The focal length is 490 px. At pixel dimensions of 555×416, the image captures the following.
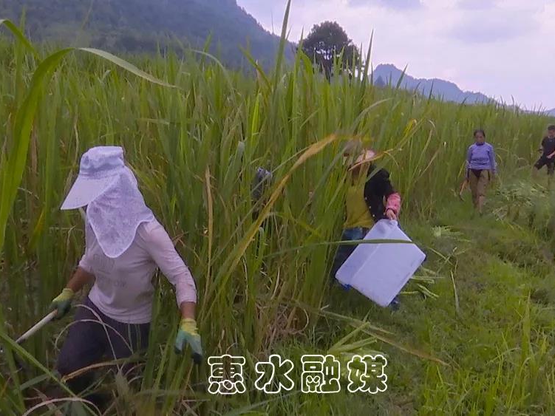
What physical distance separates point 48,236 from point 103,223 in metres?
0.27

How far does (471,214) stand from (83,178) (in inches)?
169

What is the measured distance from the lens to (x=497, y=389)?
2146mm

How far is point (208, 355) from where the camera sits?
1670 millimetres

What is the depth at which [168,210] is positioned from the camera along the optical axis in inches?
64.2

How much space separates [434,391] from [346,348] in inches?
16.3

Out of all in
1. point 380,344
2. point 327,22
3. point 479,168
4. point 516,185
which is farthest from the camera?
point 327,22

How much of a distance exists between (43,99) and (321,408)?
142 cm

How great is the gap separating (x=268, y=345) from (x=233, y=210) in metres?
0.67

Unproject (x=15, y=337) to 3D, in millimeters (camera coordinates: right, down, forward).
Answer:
(-823, 408, 1583)

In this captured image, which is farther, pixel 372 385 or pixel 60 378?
pixel 372 385

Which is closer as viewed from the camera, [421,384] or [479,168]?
[421,384]

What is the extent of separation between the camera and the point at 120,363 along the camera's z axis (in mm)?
1693

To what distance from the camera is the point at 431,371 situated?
2254 mm

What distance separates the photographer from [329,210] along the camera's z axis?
211cm

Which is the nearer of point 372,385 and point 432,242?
point 372,385

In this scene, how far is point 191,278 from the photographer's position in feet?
4.89

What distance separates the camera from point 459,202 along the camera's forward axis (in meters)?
5.23

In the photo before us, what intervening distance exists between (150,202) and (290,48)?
2.91 ft

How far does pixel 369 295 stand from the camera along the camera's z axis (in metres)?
2.38

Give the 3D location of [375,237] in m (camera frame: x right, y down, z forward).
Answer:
(0.50, 0.15, 2.50)

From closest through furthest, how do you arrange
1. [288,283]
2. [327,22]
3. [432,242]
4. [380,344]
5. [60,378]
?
1. [60,378]
2. [288,283]
3. [380,344]
4. [432,242]
5. [327,22]

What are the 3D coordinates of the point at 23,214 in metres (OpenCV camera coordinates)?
(-0.85, 0.02, 1.68)
